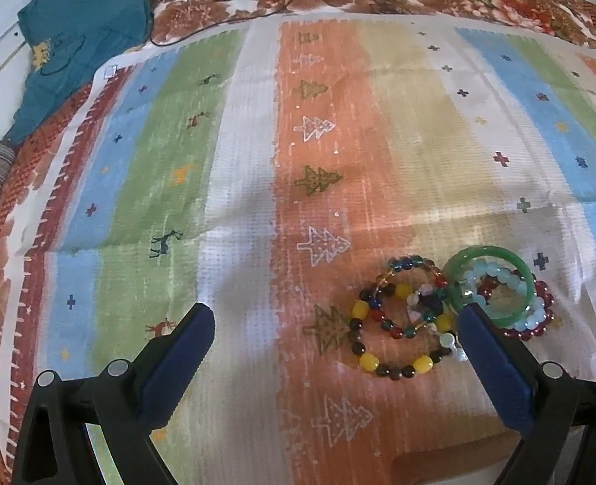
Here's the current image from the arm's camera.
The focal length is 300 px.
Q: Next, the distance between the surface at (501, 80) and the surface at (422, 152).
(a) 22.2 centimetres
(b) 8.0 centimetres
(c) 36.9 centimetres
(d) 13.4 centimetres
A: a
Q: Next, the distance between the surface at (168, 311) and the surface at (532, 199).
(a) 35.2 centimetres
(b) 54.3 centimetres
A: a
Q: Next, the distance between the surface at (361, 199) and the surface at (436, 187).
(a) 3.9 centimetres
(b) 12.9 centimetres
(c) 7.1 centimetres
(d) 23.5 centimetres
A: c
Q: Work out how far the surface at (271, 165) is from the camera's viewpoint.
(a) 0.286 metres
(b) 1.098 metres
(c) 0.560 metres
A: a
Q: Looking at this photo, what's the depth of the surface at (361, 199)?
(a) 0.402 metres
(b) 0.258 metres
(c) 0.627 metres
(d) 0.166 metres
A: b
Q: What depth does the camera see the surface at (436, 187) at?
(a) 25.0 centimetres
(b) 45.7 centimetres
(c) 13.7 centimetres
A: a
